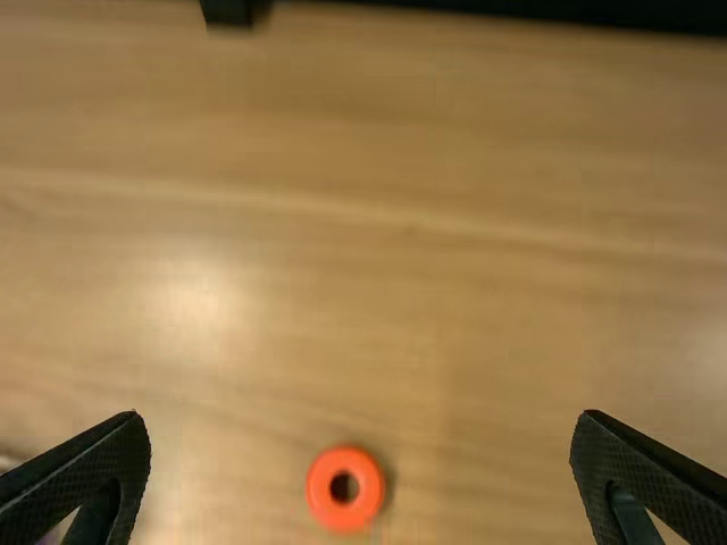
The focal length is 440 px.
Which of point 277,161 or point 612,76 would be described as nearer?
point 277,161

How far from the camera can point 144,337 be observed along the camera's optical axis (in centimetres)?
30.0

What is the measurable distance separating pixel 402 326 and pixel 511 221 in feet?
0.395

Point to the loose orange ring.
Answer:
[319, 487]

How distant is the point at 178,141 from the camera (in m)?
0.379

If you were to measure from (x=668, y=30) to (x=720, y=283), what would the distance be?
30.8 cm

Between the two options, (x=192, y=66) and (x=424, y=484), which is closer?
(x=424, y=484)

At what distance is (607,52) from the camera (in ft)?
1.379

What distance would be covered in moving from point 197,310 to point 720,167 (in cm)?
42.6

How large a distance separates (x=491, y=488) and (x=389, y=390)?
0.267 ft

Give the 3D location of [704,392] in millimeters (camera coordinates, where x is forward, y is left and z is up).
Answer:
(276, -220, -75)

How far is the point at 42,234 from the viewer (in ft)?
1.115

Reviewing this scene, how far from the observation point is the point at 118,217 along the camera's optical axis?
1.133 ft

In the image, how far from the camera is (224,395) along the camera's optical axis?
282 millimetres

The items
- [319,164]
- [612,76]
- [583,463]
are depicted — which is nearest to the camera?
[583,463]

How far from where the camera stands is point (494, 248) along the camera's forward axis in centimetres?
32.5

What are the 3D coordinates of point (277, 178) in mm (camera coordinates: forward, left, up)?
(358, 64, 78)

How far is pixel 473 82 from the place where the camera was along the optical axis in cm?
40.4
